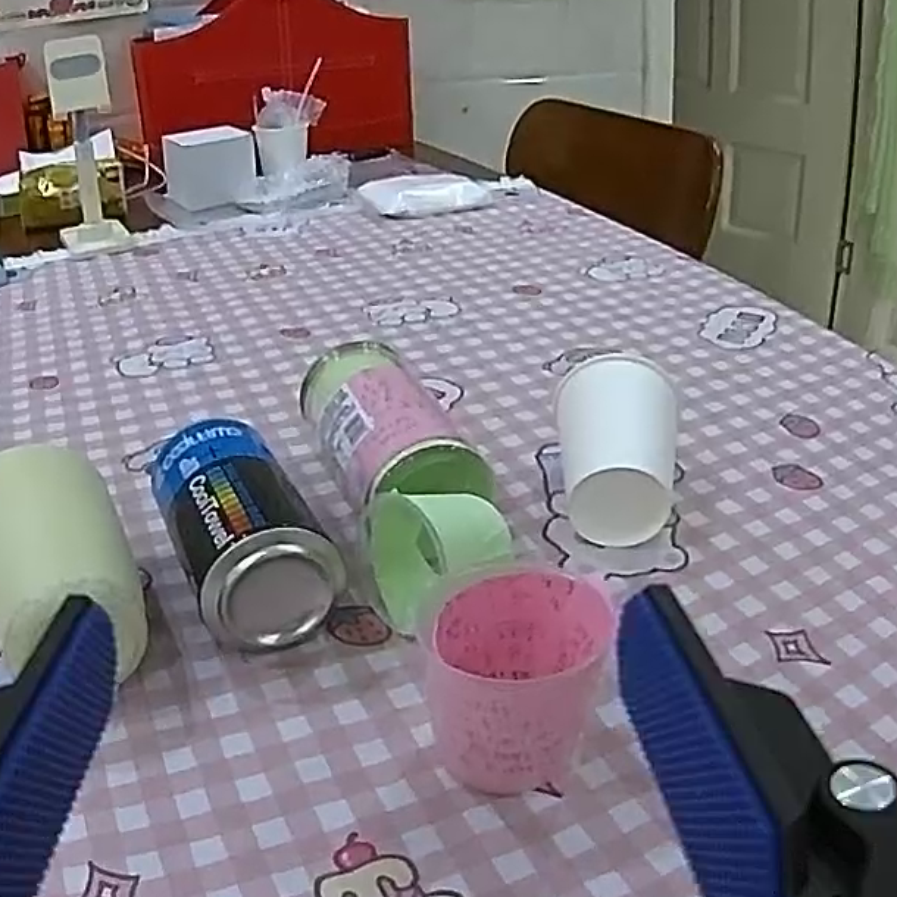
Input: Suppose the robot is aiming for the pale cream cylinder seen at (40, 534) but is positioned above the white paper cup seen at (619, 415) by mistake. To fix this, should it move left or right?
Output: Left.
Input: Would it be a mistake to describe the pale cream cylinder seen at (40, 534) as being to the right of the white paper cup in this photo?
Output: Yes.
